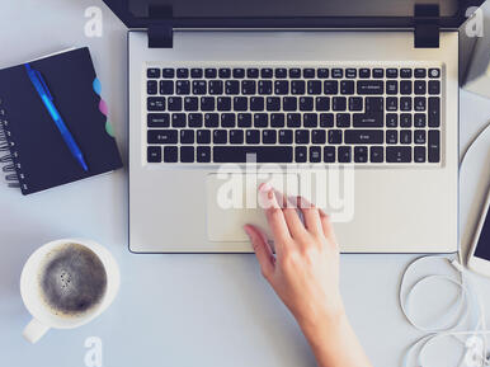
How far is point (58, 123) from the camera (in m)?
0.718
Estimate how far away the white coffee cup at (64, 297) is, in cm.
67.8
